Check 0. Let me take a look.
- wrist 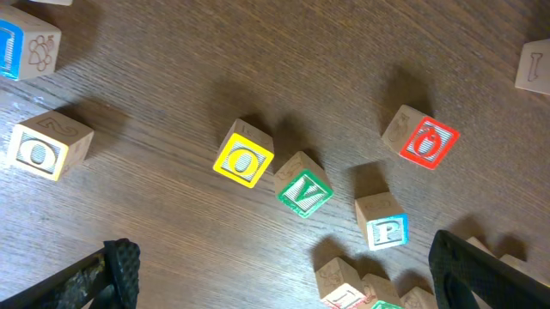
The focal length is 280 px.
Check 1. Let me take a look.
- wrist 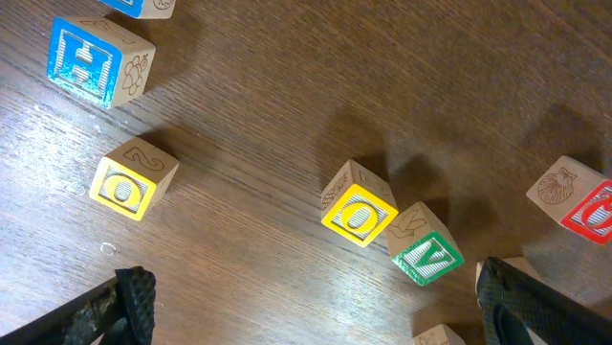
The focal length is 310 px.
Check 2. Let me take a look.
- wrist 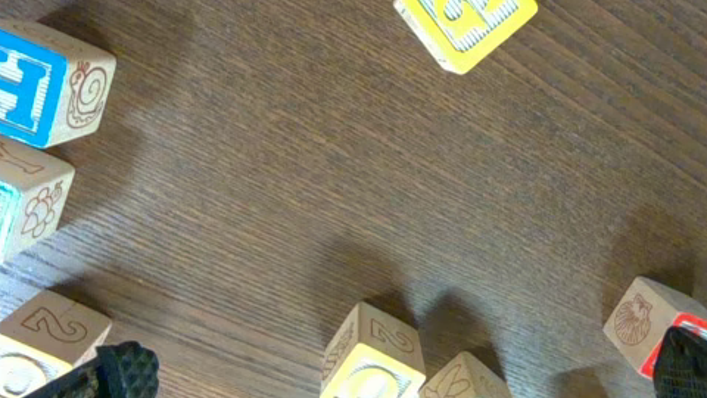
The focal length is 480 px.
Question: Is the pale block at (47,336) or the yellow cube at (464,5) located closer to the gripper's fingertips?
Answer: the yellow cube

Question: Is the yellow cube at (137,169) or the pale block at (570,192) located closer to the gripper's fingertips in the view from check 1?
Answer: the yellow cube

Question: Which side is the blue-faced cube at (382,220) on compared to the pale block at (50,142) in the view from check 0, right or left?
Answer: right

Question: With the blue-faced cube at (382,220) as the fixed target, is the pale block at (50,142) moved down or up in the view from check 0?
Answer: down

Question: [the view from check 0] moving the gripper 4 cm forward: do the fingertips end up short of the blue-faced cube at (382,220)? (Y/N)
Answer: Y

